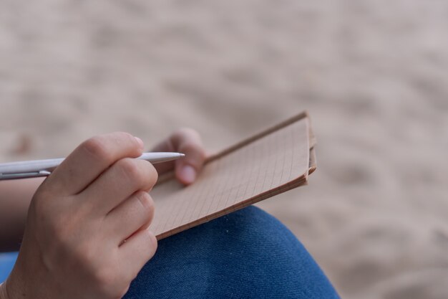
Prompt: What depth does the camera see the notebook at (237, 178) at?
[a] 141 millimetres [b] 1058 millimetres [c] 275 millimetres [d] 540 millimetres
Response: [d] 540 millimetres

